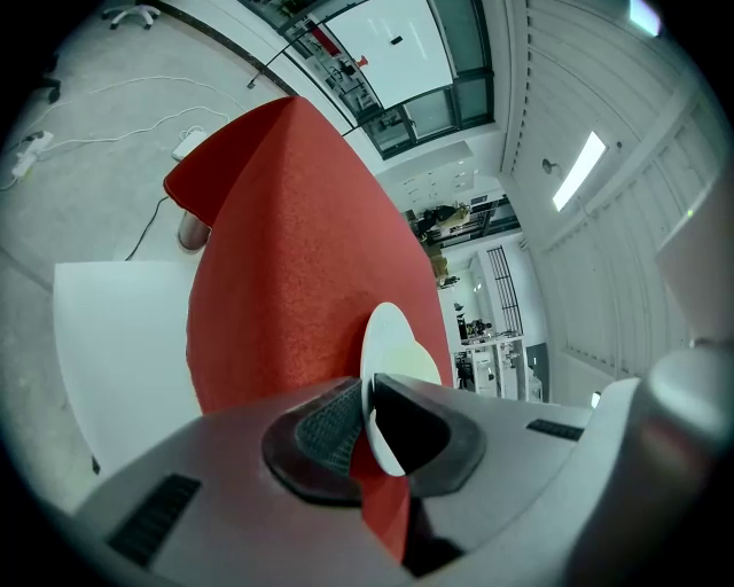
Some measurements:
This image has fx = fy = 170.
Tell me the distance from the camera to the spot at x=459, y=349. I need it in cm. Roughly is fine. 71 cm
